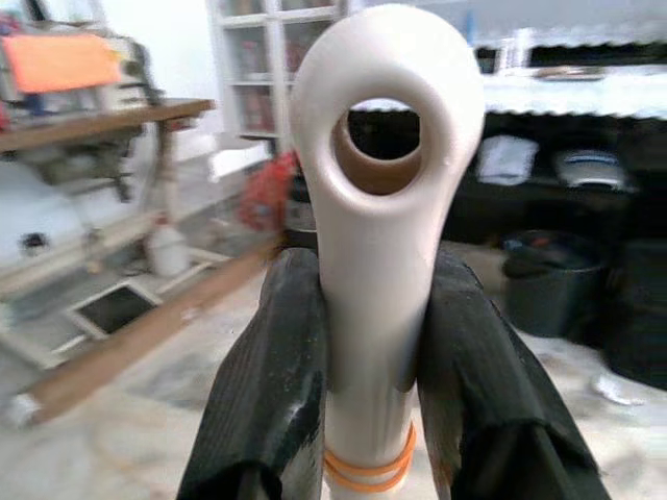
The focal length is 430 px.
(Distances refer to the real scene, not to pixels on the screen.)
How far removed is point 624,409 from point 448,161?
1284 millimetres

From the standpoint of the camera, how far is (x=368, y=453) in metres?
0.10

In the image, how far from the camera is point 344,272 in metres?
0.07

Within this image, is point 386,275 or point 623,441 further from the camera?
point 623,441

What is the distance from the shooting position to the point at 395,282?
0.231 ft

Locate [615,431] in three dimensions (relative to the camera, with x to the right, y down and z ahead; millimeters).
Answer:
(663, 436, 1006)

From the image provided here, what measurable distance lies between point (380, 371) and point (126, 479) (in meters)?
1.09

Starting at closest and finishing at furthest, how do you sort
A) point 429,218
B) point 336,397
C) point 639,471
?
point 429,218 → point 336,397 → point 639,471

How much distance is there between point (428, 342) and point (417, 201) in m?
0.03

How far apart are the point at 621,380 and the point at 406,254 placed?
1356 mm

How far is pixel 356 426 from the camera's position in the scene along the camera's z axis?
0.09 metres

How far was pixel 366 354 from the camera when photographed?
78mm

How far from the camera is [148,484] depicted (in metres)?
0.92

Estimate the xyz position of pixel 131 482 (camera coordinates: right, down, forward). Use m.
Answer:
(-0.446, 0.513, 0.927)

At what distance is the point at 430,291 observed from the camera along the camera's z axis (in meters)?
0.08

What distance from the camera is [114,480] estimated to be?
3.059ft

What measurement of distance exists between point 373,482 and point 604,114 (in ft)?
4.59

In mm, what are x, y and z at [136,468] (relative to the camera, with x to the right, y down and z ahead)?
(-450, 496, 955)

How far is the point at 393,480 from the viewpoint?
0.332ft

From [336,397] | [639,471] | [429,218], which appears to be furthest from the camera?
[639,471]

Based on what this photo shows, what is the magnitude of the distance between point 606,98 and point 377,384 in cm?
142.5

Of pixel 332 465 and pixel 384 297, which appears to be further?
pixel 332 465

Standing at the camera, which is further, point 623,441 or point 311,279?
point 623,441
